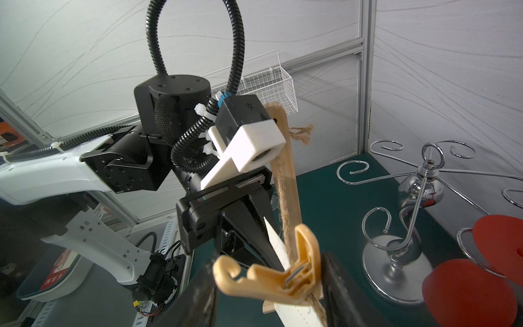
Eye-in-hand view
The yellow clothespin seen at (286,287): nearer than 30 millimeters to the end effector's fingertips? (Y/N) Y
